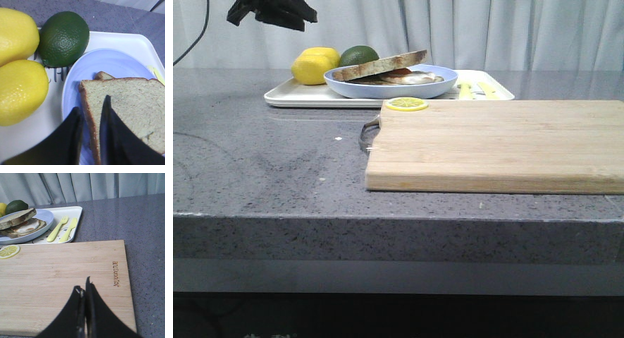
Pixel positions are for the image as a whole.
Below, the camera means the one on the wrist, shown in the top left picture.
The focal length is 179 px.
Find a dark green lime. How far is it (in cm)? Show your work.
Pixel: (63, 38)
Endpoints: (63, 11), (63, 67)
Apparent size = 67 - 11 = 56 px
Physical size ≈ 7.5 cm
Depth = focal length · physical size / apparent size = 179 · 7.5 / 56 = 24.0 cm
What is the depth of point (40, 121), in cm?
22.3
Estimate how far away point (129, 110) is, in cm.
24.2
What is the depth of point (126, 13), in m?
0.472
